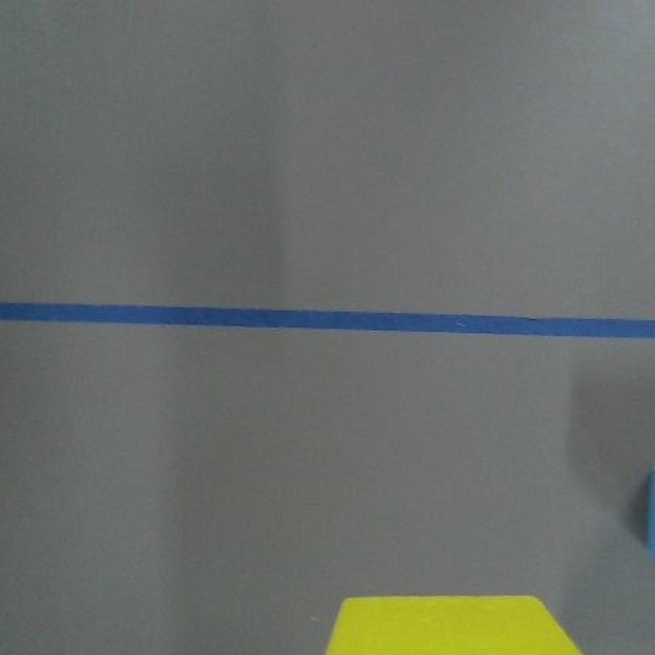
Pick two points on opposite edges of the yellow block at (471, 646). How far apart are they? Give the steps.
Real size ≈ 5.2 cm
Opposite edges: (329, 646), (576, 646)
Size in pixels = 576 - 329 = 247 px
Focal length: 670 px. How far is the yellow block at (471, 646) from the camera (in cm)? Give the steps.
Depth = focal length × real size / size in pixels = 670 × 5.2 / 247 = 14.1 cm
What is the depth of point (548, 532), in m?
0.33
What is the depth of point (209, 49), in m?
0.32
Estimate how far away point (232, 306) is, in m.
0.33
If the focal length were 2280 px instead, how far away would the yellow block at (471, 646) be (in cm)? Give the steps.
Depth = focal length × real size / size in pixels = 2280 × 5.2 / 247 = 48.0 cm
